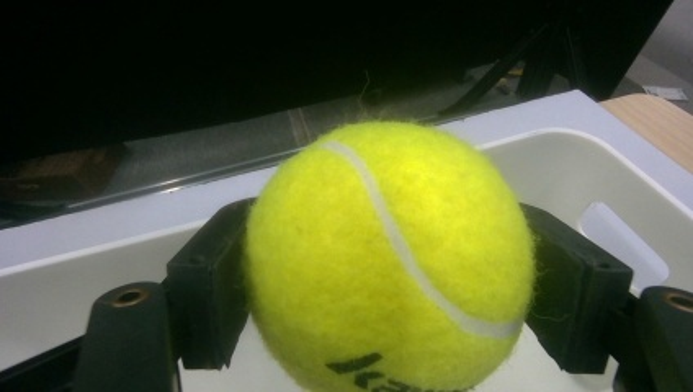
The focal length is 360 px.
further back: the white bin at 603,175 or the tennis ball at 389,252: white bin
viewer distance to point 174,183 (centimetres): 117
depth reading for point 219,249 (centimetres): 7
